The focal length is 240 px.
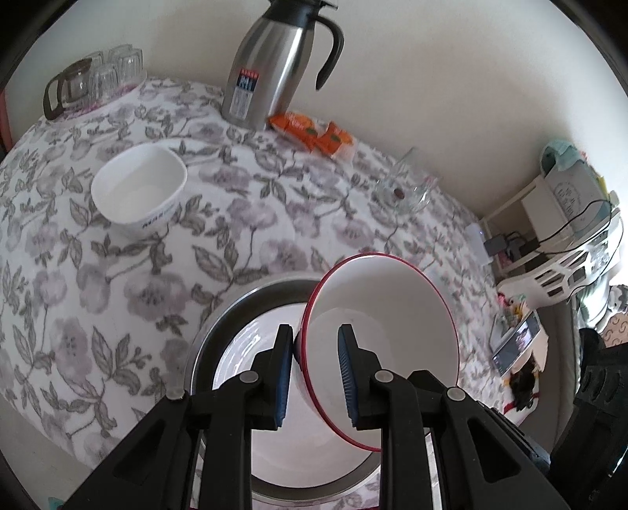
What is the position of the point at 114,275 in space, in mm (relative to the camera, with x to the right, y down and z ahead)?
(-224, 6, 203)

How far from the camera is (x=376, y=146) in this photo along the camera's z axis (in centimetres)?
53.2

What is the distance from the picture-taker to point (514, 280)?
1.552 feet

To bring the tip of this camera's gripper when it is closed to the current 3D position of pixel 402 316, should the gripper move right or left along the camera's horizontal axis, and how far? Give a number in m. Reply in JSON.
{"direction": "right", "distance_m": 0.067}

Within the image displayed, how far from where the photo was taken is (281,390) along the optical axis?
79 millimetres

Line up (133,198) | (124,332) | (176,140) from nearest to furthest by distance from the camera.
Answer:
(124,332) → (133,198) → (176,140)

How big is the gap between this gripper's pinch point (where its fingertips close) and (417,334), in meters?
0.08

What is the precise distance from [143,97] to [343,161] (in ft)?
1.50

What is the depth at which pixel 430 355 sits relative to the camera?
150 millimetres

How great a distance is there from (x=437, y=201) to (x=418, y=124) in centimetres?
20.0

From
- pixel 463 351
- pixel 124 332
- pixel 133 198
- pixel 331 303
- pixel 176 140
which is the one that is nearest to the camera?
pixel 331 303

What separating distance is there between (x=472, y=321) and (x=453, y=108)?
1.596ft

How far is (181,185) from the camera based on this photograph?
0.21 meters

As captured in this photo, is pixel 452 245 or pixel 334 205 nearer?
pixel 334 205

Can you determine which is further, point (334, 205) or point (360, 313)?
point (334, 205)

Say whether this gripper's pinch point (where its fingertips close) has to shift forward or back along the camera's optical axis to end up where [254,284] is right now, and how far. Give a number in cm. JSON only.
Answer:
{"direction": "forward", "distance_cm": 7.4}

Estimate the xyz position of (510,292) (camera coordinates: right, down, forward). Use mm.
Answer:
(566, 65, 520)

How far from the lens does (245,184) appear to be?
321 millimetres

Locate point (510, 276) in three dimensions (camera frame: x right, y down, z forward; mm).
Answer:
(591, 20, 543)

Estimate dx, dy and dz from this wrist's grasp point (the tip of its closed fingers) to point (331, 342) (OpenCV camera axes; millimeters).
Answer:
(13, 16, 32)

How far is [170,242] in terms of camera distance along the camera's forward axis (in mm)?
247

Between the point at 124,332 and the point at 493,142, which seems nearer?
the point at 124,332

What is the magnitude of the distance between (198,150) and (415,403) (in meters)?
0.40

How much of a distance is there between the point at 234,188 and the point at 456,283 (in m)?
0.45

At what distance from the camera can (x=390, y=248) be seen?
0.39m

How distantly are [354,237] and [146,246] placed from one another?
28.9 cm

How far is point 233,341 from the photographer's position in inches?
7.10
